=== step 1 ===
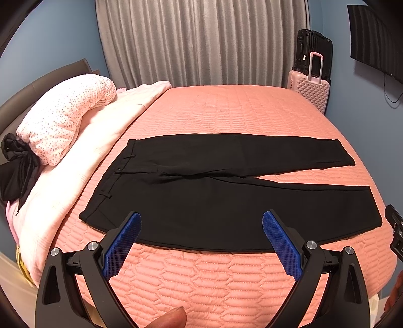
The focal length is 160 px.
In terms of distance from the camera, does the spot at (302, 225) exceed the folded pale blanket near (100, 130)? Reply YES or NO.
NO.

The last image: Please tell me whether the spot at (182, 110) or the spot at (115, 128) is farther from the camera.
The spot at (182, 110) is more distant.

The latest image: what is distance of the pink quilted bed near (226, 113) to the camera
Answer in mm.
Roughly 718 mm from the viewpoint.

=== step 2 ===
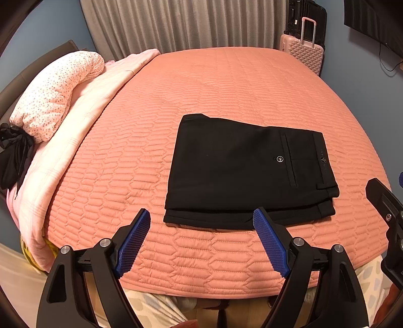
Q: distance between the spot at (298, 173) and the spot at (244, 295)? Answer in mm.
Around 243 mm.

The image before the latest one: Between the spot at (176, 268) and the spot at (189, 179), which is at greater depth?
The spot at (189, 179) sits farther back.

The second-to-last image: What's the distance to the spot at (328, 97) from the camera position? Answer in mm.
1094 mm or so.

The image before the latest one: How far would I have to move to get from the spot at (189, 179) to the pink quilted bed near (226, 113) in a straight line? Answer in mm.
It's about 442 mm.

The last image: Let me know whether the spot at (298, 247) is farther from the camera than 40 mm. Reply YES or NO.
YES.

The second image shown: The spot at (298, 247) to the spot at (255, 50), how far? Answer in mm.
Somewhere around 1282 mm.

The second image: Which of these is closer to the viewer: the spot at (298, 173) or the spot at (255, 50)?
Looks like the spot at (298, 173).

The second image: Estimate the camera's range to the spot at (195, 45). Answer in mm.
That's 1257 mm.

